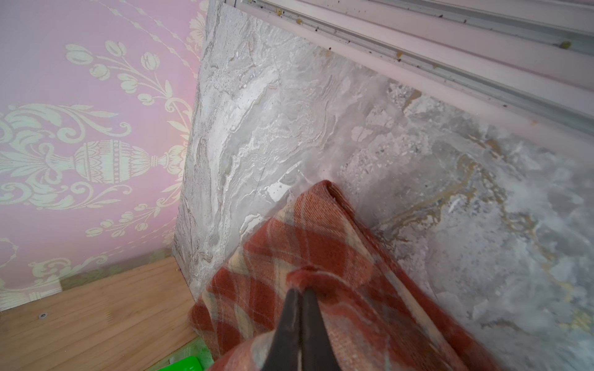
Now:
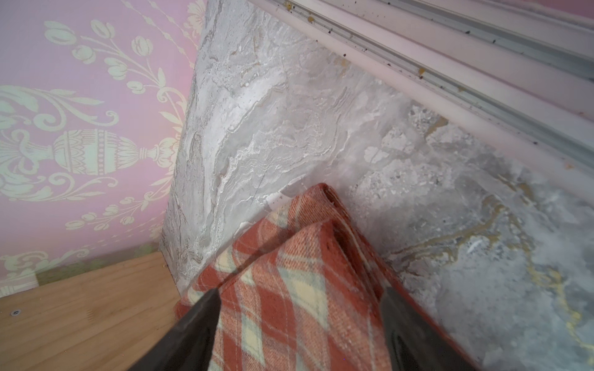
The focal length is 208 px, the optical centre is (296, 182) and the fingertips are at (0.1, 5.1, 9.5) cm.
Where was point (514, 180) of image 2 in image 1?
[482, 137]
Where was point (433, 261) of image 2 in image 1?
[419, 225]
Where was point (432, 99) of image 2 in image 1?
[407, 76]
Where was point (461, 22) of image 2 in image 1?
[434, 7]
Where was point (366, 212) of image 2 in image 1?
[357, 188]
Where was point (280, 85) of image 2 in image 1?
[274, 82]
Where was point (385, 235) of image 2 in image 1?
[375, 207]
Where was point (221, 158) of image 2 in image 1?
[225, 158]
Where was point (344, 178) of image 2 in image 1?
[335, 159]
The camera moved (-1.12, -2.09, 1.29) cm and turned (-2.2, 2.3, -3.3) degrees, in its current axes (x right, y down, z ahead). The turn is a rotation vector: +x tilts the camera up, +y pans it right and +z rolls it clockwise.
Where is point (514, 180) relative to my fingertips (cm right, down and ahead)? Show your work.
Same point in image 1: (482, 137)
Lens distortion: small
Without the rotation = (482, 137) rotated by (2.2, -2.3, 3.3) degrees = (471, 141)
Shift in x = 471 - 514 = -43 px
Pixels from centre = 471 - 296 = 175 px
Depth = (focal length · move right - pixels from centre · move ahead) / shift = (208 · (-1.12) - 175 · 1.29) / (-43) = (-232.96 - 225.75) / (-43) = -458.71 / (-43) = 10.7 cm
Right of the camera = (x - centre x) · depth / focal length = (514 - 296) · 10.7 / 208 = 11.2 cm
Down from the camera = (y - centre y) · depth / focal length = (180 - 182) · 10.7 / 208 = -0.1 cm
From the fingertips = (right, down, depth) - fingertips = (11.2, -0.1, 10.7) - (0.1, 5.1, 9.5) = (11.1, -5.2, 1.2) cm
Between the fingers? no
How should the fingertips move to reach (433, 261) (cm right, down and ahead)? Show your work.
Same point in image 1: (419, 225)
Lens distortion: small
Without the rotation = (419, 225) rotated by (2.2, -2.3, 3.3) degrees = (405, 222)
Shift in y = 222 - 261 = -39 px
Pixels from centre = 222 - 182 = 40 px
Depth = (focal length · move down - pixels from centre · move ahead) / shift = (208 · (-2.09) - 40 · 1.29) / (-39) = (-434.72 - 51.6) / (-39) = -486.32 / (-39) = 12.5 cm
Right of the camera ≈ 8.2 cm
Down from the camera ≈ 4.4 cm
From the fingertips = (right, down, depth) - fingertips = (8.2, 4.4, 12.5) - (0.1, 5.1, 9.5) = (8.1, -0.7, 3.0) cm
Between the fingers? no
